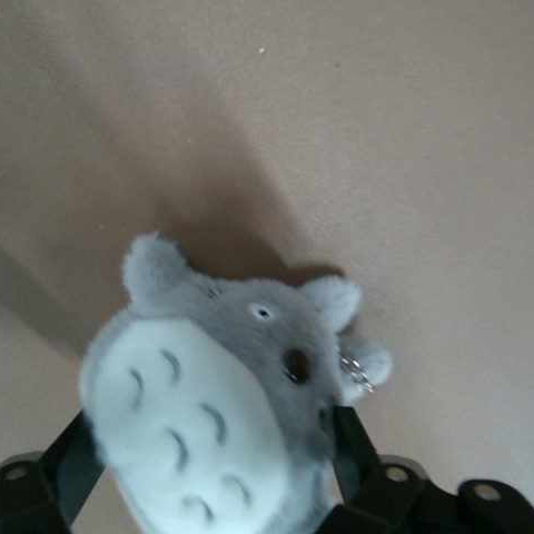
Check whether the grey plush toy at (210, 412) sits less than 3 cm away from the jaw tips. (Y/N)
N
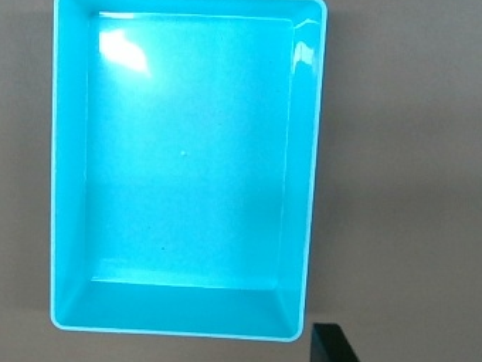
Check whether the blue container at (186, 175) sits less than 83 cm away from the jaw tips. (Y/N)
Y
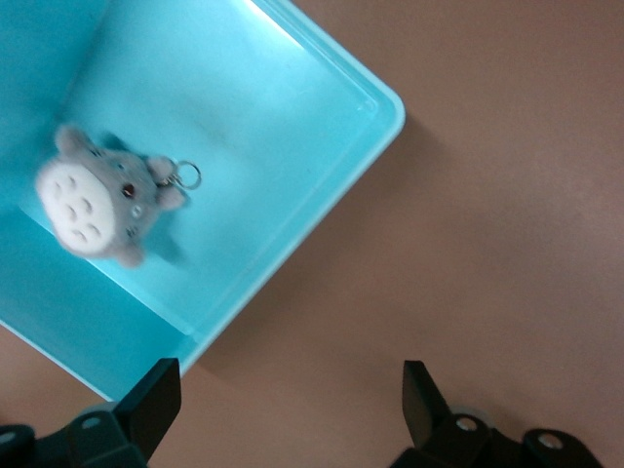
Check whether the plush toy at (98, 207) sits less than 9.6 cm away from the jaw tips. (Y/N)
N
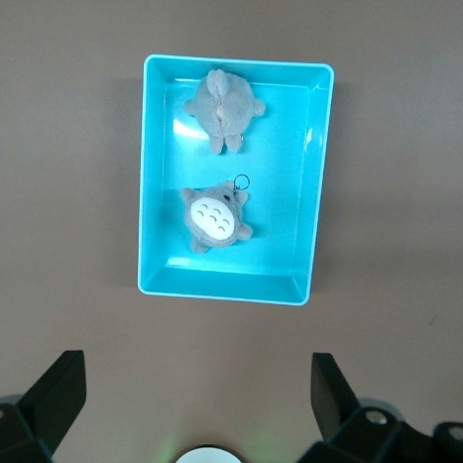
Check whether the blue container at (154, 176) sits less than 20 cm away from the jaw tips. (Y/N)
N
